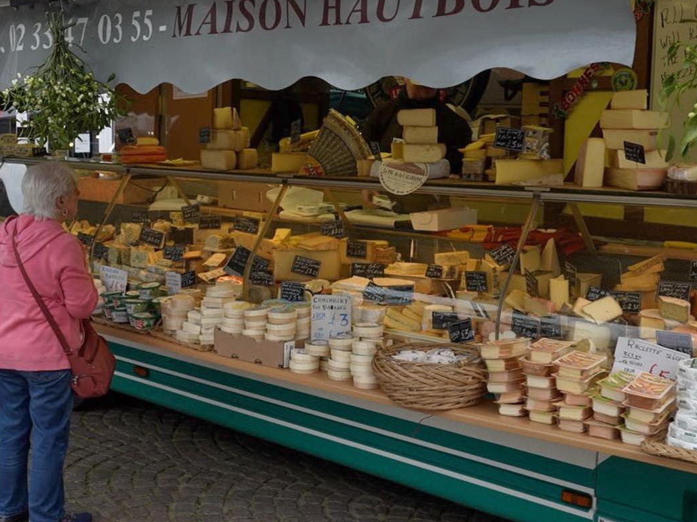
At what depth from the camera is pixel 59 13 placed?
16.0ft

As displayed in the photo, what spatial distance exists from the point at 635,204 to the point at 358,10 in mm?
1502

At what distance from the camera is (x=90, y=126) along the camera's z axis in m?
5.09

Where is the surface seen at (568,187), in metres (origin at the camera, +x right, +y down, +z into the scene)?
(1.04, -0.35, 4.26)

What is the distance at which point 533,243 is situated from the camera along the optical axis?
4495mm

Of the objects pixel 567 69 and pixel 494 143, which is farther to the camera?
pixel 494 143

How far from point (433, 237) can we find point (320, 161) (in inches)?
36.7

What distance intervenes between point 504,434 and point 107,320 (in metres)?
2.67

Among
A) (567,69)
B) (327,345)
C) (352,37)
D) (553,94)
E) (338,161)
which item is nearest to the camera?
(567,69)

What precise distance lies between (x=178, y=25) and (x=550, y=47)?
2.01 metres

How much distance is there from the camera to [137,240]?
20.4ft

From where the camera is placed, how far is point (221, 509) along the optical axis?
16.1ft

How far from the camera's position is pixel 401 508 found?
4972 millimetres

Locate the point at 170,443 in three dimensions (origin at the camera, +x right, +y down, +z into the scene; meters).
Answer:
(-1.17, 1.20, 5.94)

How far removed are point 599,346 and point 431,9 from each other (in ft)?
5.57

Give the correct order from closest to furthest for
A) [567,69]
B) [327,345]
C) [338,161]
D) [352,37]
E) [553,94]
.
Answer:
1. [567,69]
2. [352,37]
3. [327,345]
4. [338,161]
5. [553,94]

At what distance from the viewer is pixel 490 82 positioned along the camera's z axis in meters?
9.23

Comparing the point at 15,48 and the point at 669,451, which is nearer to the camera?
the point at 669,451

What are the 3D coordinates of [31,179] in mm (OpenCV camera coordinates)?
(-1557, -398, 4445)

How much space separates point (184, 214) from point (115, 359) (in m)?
1.37

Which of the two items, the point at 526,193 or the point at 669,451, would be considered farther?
the point at 526,193

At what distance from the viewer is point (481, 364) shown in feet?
12.9

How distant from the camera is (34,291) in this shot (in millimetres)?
4329
